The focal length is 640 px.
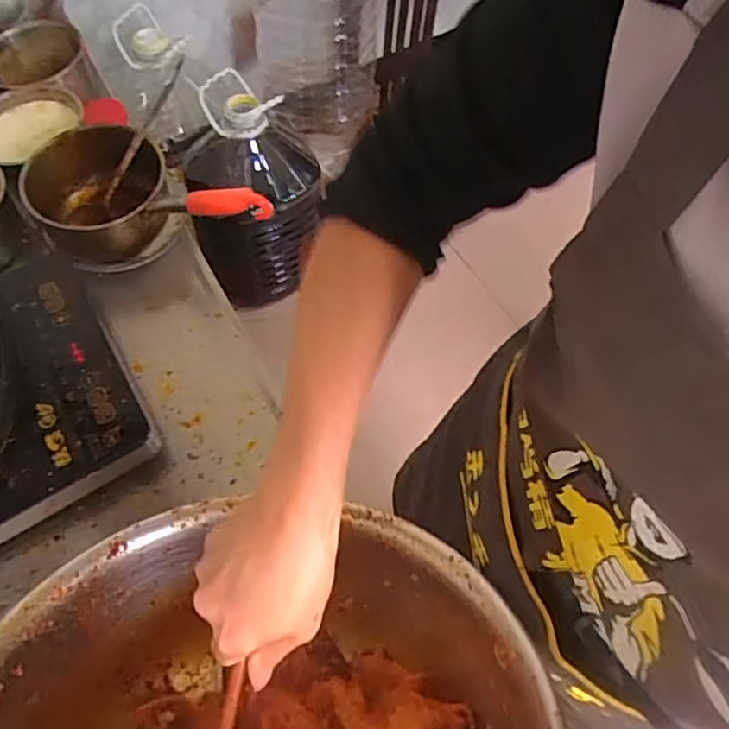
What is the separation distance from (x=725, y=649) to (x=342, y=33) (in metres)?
1.528

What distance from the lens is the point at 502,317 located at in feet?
4.316

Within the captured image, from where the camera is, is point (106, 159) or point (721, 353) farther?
point (106, 159)

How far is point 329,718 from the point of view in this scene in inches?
20.16

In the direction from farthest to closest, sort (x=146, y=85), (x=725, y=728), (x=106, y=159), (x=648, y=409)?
1. (x=146, y=85)
2. (x=106, y=159)
3. (x=725, y=728)
4. (x=648, y=409)

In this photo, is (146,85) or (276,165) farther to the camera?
(146,85)

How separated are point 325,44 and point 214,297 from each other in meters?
0.980

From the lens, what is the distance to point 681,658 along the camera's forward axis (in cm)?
29.9

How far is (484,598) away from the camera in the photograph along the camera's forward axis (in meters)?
0.481

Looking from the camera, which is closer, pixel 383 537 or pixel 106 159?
pixel 383 537

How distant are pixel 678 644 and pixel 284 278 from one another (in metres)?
1.292

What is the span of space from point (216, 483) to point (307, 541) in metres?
0.380

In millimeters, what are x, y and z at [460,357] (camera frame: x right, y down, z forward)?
(197, -17, 1341)

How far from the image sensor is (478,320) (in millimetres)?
1321

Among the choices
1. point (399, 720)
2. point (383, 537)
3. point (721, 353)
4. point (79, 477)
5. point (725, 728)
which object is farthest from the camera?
point (79, 477)

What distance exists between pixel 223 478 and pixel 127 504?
109 millimetres

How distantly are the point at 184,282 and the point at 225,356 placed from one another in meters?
0.131

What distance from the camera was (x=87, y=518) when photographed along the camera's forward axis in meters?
0.683

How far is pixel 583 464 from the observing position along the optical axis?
33.8 cm

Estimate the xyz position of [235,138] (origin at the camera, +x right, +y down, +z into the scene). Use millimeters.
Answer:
(-259, -453, 1234)

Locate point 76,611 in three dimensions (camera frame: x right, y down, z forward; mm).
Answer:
(-236, 201, 514)

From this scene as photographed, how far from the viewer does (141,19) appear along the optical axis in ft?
4.619

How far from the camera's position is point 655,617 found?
0.308 m
